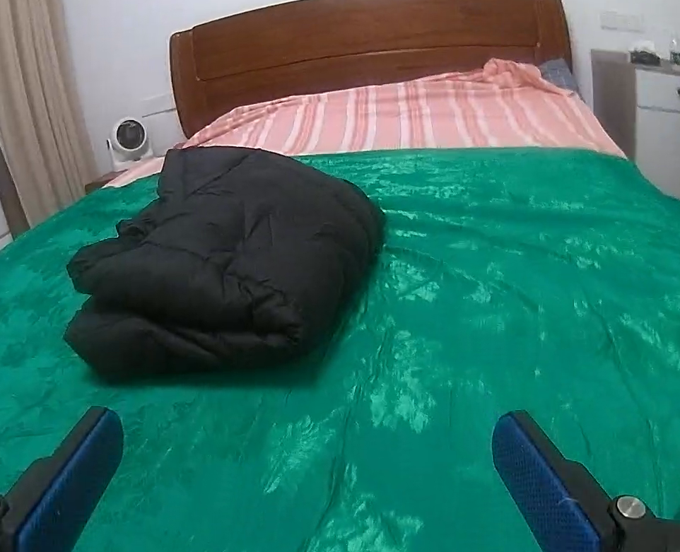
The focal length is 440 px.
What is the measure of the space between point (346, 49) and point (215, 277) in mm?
1672

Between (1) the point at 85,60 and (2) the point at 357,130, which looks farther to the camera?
(1) the point at 85,60

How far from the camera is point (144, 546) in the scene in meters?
0.22

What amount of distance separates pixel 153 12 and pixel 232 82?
0.69 m

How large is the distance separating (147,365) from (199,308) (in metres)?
0.09

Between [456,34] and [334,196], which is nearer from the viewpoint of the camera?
[334,196]

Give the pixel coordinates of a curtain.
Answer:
[18,68]

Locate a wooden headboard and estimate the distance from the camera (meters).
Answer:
(372, 47), 1.678 meters

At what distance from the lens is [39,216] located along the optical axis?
195.7 centimetres

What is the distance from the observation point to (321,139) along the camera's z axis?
138.4cm

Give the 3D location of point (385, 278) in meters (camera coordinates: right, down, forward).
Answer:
(0.054, 0.002, 0.509)

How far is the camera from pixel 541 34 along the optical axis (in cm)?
151.0

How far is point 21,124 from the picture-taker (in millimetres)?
1780

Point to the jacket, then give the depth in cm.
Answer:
(223,266), 36.9 cm

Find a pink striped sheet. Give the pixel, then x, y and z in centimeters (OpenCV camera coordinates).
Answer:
(407, 118), at (23.8, -54.0, 141.5)

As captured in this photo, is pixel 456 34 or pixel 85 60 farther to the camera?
pixel 85 60

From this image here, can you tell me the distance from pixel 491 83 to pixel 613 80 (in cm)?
65.4

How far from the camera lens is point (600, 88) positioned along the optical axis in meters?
1.64

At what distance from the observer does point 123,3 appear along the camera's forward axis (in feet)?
6.03

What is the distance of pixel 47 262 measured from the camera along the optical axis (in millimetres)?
721

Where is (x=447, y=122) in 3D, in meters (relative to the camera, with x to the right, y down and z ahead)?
(0.368, -0.514, 1.368)
